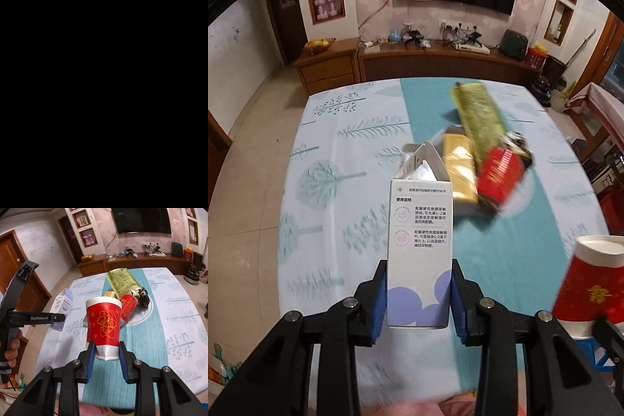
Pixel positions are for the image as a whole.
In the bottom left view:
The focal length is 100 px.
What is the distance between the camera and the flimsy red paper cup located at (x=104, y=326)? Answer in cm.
About 11.0 centimeters
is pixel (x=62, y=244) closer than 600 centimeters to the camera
Yes
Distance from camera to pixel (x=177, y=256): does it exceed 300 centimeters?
No
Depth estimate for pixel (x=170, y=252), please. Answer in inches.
About 57.8 inches
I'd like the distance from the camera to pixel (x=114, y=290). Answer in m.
About 0.361 meters
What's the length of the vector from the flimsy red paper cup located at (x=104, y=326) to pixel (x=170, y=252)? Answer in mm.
About 2382 millimeters
